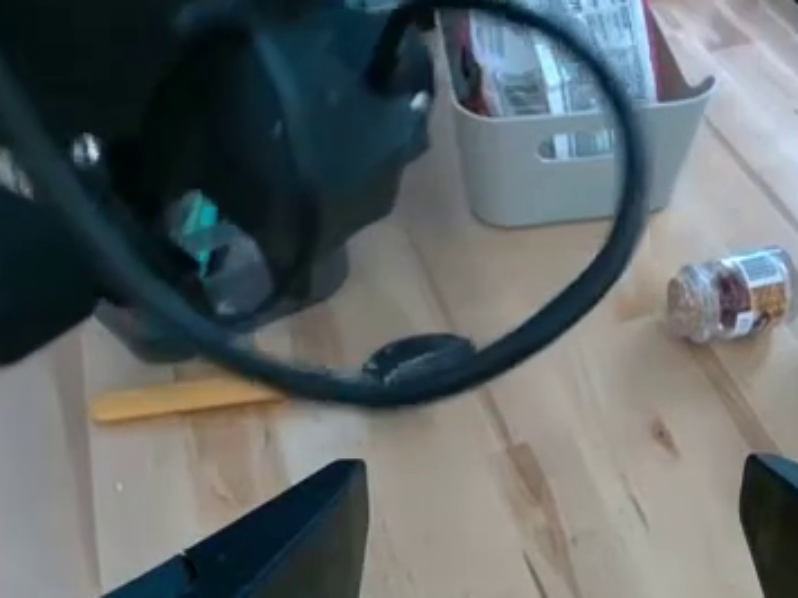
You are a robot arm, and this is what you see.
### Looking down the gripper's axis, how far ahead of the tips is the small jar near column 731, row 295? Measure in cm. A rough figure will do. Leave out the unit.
25

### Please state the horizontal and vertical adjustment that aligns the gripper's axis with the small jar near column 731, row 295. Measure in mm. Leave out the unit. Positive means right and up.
[100, -33]

